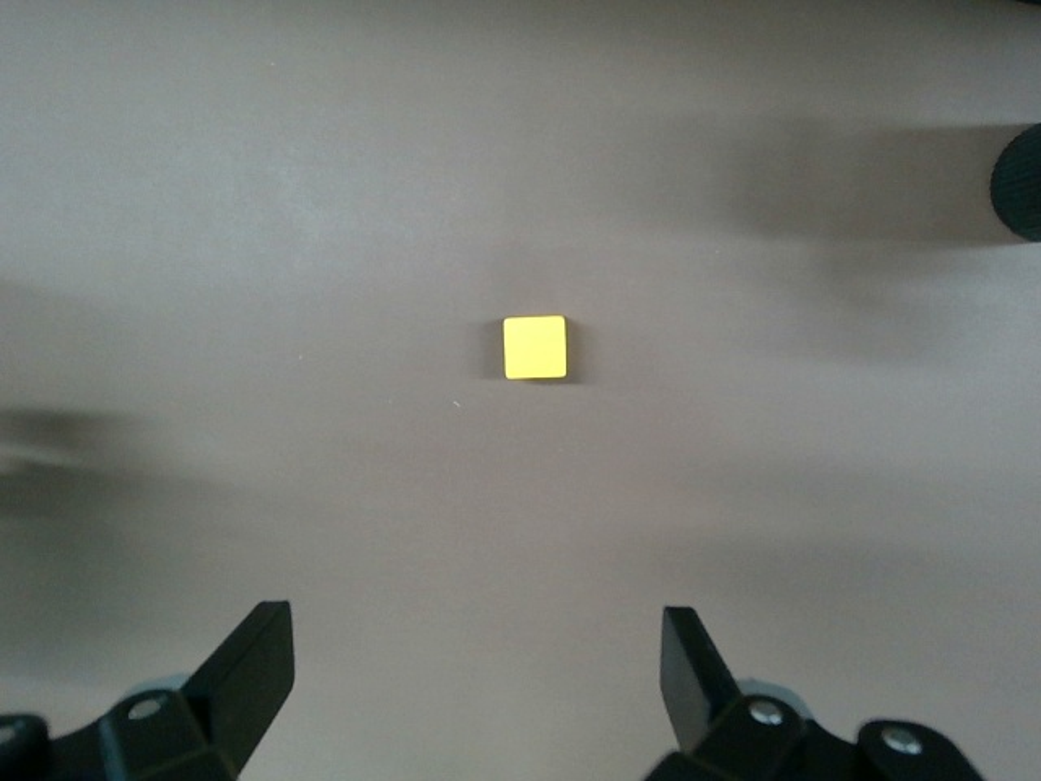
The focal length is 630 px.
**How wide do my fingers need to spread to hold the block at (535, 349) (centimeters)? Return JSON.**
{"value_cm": 5.1}

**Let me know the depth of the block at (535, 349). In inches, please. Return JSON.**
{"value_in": 20.1}

